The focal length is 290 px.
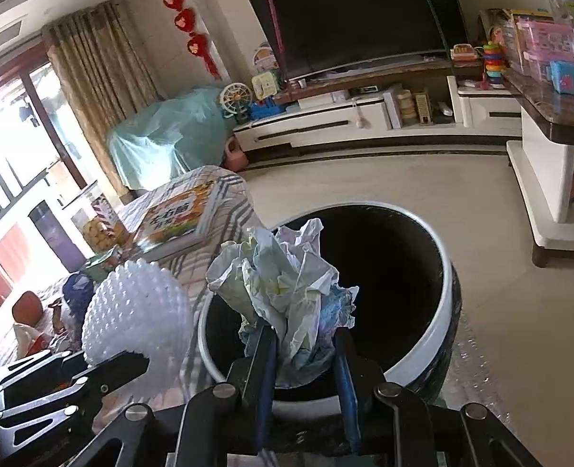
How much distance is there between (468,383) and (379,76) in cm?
145.1

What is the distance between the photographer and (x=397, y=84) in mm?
1373

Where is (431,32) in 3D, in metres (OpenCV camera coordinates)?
(0.702, -1.038, 1.089)

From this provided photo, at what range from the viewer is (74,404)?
121 mm

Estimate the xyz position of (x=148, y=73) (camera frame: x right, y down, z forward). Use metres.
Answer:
(-1.365, -1.591, 2.345)

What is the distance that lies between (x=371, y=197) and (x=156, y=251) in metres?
1.037

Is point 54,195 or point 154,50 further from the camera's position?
point 54,195

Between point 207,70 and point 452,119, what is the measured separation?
1862 mm

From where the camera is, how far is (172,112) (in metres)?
2.022

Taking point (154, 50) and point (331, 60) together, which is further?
point (154, 50)

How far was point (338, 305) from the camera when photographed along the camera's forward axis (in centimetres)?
12.5

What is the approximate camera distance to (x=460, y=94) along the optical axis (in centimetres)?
111.2

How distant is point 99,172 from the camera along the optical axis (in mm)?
2210

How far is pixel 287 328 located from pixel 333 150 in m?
1.722

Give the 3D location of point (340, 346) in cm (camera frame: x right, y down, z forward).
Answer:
(1.9, 4.0, 9.8)

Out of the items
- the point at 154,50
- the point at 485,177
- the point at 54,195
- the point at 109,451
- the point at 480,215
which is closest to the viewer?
the point at 109,451

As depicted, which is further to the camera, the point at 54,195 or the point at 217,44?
the point at 54,195

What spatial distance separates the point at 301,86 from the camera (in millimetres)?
1655

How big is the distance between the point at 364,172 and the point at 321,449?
56.49 inches

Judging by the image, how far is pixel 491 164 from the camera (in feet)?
3.542

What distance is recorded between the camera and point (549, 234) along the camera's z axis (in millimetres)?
548

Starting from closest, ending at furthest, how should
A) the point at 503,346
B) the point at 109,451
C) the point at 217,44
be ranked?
the point at 109,451, the point at 503,346, the point at 217,44

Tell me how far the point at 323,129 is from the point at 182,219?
4.648 ft
